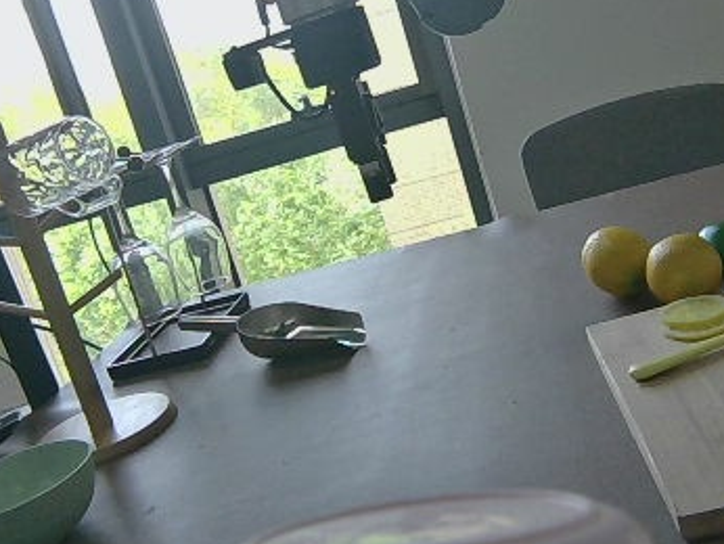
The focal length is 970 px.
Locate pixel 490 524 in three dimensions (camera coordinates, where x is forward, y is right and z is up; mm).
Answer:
(94, 12, -24)

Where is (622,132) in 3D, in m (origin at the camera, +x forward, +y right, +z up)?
(1.953, 0.529, 0.283)

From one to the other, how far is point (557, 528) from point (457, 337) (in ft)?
2.987

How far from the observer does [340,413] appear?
0.895 metres

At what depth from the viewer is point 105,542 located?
786mm

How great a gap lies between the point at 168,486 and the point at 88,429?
219 mm

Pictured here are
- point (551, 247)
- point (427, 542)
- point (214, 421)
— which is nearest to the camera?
point (427, 542)

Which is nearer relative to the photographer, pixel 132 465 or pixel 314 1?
pixel 314 1

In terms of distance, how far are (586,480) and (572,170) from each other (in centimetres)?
140.2

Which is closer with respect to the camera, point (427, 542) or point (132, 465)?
point (427, 542)

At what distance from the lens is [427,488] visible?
70.5 centimetres

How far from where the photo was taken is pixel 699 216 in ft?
3.718

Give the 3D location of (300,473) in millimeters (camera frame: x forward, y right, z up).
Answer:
(797, -50, -163)

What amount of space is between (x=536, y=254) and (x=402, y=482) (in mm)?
528

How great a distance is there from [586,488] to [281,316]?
56.2cm

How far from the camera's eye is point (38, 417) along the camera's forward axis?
1.167 m

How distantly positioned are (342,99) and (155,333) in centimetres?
65.3

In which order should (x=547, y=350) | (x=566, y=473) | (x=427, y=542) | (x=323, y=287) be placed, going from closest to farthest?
(x=427, y=542) < (x=566, y=473) < (x=547, y=350) < (x=323, y=287)

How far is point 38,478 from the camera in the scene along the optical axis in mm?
873

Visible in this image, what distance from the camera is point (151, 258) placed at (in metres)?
1.322

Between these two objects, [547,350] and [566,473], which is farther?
[547,350]

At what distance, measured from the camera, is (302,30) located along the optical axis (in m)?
0.769

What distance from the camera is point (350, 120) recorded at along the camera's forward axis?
2.588 feet
